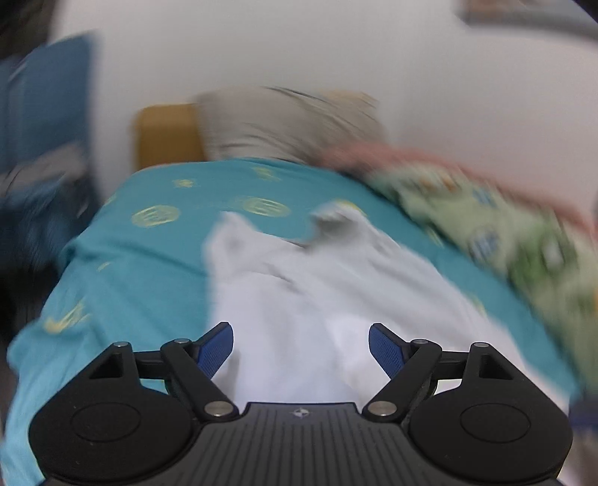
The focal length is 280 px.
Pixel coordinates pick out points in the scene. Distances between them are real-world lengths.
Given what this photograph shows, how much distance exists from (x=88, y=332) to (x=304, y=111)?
2.789 ft

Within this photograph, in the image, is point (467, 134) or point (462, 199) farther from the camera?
point (467, 134)

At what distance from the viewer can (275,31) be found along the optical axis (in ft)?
2.55

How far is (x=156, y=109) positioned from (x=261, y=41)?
0.46 meters

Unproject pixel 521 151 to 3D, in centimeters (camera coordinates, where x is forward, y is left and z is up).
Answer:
(63.6, -70.5, 35.3)

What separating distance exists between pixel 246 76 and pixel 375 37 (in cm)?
59.4

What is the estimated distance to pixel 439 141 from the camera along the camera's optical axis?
3.196 feet

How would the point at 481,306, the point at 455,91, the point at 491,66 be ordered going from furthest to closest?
the point at 455,91
the point at 491,66
the point at 481,306

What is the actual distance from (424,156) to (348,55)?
62.8 centimetres

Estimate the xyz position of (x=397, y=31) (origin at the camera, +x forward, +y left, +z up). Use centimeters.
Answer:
(88.2, -42.9, 103.9)

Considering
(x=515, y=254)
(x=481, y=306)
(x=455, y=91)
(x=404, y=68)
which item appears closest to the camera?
(x=481, y=306)

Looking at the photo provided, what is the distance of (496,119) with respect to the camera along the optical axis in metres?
0.70

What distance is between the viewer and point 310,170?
0.75 m

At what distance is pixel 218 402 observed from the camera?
0.204ft

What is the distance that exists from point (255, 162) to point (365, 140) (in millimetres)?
430

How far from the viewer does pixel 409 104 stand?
1086 mm

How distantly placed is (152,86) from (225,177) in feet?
1.90

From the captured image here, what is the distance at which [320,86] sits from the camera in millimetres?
949

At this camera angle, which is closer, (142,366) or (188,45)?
(142,366)

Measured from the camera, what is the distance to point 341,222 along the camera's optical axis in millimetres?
367

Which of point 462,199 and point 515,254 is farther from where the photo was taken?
point 462,199

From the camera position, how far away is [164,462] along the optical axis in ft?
0.13

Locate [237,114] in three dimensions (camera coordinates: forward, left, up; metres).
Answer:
(0.746, 0.196, 0.443)
